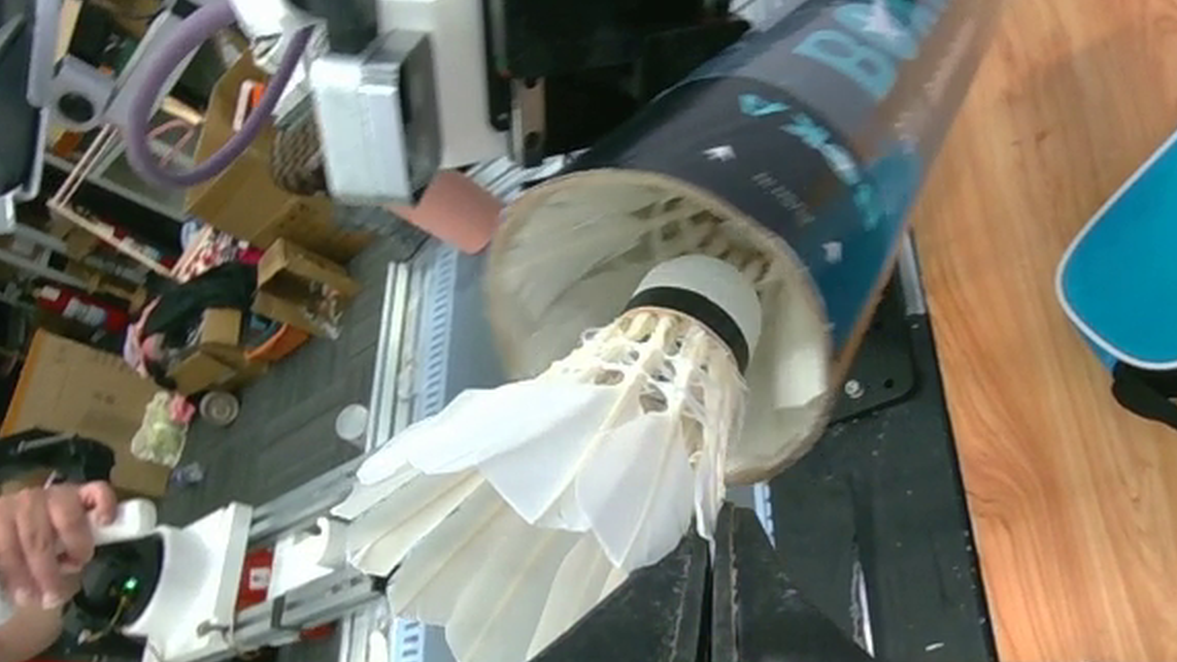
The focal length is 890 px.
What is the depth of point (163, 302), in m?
3.08
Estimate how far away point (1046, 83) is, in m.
0.52
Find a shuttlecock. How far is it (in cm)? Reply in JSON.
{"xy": [536, 491], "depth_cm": 12.9}
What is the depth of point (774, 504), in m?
0.54
